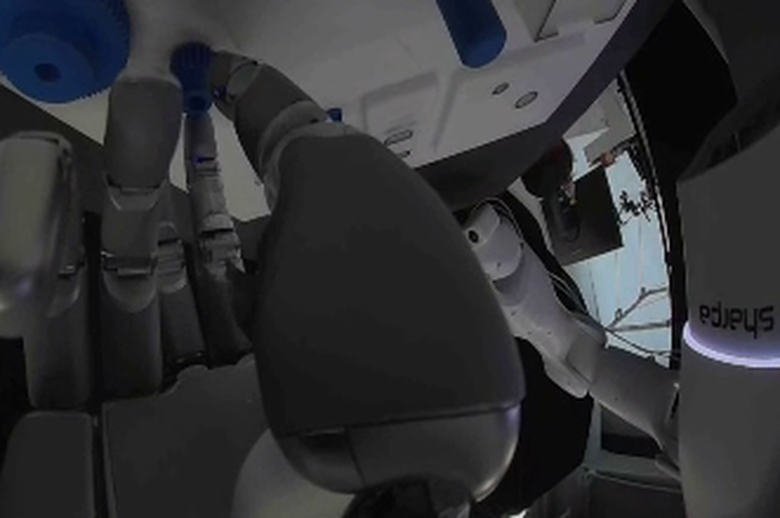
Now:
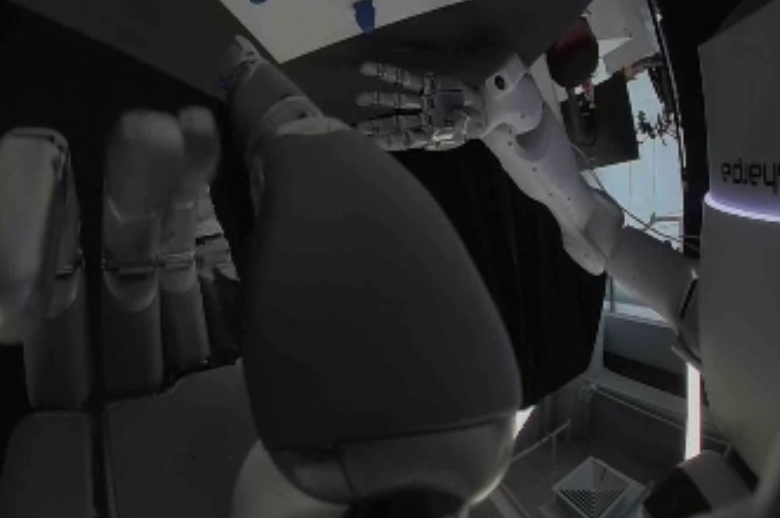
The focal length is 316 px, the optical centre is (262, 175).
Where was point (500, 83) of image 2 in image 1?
[474, 237]
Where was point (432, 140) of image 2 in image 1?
hidden
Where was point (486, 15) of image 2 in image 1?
[453, 168]
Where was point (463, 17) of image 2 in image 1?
[428, 173]
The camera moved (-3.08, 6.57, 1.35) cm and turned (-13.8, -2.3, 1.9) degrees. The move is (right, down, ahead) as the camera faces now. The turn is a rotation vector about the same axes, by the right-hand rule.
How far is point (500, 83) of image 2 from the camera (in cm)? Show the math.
Same point in image 1: (474, 237)
Lens distortion: too large to triangulate
Depth ~ 36.6 cm
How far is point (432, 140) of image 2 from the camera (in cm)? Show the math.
Same point in image 1: hidden, so can't triangulate
Depth ~ 39.7 cm
